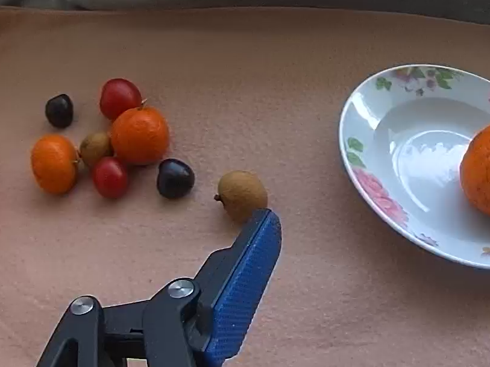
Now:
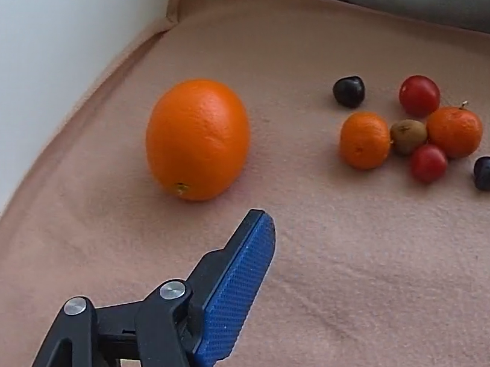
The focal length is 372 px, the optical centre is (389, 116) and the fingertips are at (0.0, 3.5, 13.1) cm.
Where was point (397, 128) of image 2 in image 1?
[82, 145]
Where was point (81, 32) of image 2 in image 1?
out of view
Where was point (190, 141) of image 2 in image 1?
out of view
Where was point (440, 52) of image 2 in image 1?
[166, 41]
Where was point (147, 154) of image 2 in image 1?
out of view
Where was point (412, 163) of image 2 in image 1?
[95, 180]
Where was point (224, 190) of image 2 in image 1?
out of view
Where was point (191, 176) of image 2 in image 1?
out of view
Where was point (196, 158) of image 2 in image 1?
out of view
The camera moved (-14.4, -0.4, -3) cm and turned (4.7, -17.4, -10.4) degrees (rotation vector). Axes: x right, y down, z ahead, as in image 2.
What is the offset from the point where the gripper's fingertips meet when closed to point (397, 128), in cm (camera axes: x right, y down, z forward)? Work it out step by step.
In image 1: (82, 145)
Lens distortion: too large to triangulate
Estimated depth ≈ 25.9 cm
Right of the camera = (x − centre x) × depth ÷ focal length = (397 − 389) × 25.9 ÷ 372 = 0.6 cm
Down from the camera = (y − centre y) × depth ÷ focal length = (128 − 116) × 25.9 ÷ 372 = 0.8 cm
From the fingertips = (right, down, depth) − fingertips = (0.6, 0.8, 25.9) − (0.0, 3.5, 13.1) = (0.6, -2.7, 12.8) cm
Would closing now pinch that exact spot? no
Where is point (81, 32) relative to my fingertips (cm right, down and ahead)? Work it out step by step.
In image 1: out of view, so can't triangulate
Estimated depth ≈ 20.2 cm
Right of the camera ≈ -23.1 cm
Down from the camera ≈ -6.3 cm
From the fingertips = (right, down, depth) − fingertips = (-23.1, -6.3, 20.2) − (0.0, 3.5, 13.1) = (-23.1, -9.8, 7.1) cm
Would closing now pinch that exact spot? no
